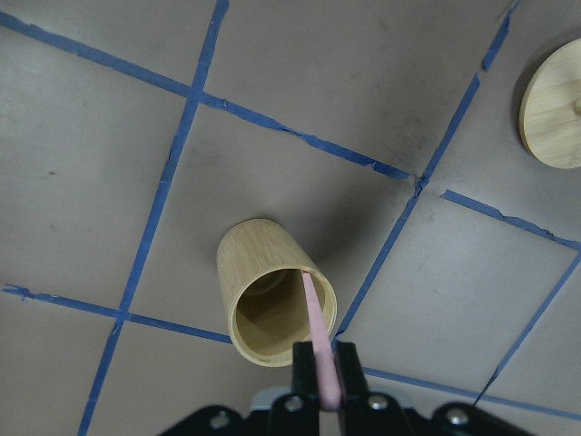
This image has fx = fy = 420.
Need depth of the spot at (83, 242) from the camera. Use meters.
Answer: 0.398 m
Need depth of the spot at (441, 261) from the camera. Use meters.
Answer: 0.471 m
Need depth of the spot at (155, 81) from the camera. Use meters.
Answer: 0.351 m
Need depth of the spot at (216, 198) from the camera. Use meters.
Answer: 0.401 m
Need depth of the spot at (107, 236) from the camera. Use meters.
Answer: 0.399 m
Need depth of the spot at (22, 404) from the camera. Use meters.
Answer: 0.461 m
